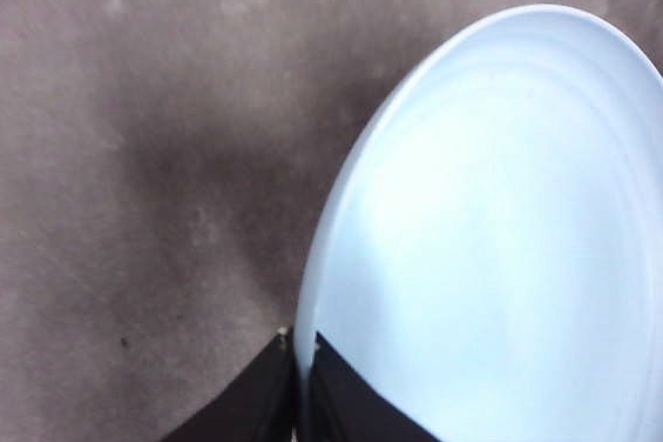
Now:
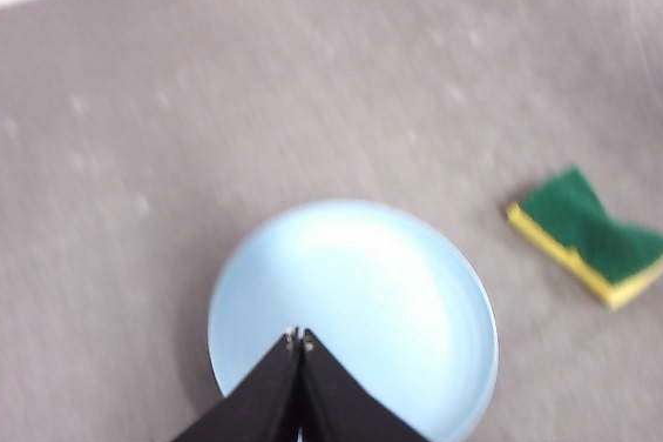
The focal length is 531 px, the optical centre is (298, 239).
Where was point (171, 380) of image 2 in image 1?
[154, 262]
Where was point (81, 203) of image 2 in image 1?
out of view
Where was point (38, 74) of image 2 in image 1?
out of view
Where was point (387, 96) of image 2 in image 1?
out of view
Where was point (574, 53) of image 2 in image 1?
out of view
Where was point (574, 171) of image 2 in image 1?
out of view
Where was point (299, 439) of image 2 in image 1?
on the gripper
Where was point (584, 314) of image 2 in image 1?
out of view
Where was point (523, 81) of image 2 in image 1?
out of view
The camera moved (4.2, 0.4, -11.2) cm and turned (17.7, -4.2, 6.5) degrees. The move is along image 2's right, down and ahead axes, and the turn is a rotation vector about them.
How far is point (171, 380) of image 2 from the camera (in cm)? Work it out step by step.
Match in image 1: (154, 262)
Lens distortion: small
Without the rotation = (154, 262) rotated by (-17.7, 4.2, -6.5) degrees = (200, 447)
Parallax in y = 447 - 380 = 67 px
Pixels from centre = 447 - 239 = 208 px
Depth = (focal length · move down - pixels from centre · move ahead) / parallax = (531 · 0.4 - 208 · (-11.2)) / 67 = (212.4 - (-2329.6)) / 67 = 2542 / 67 = 37.9 cm
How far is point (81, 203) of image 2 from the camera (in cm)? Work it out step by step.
Match in image 1: out of view, so can't triangulate
Estimated depth ≈ 46.6 cm
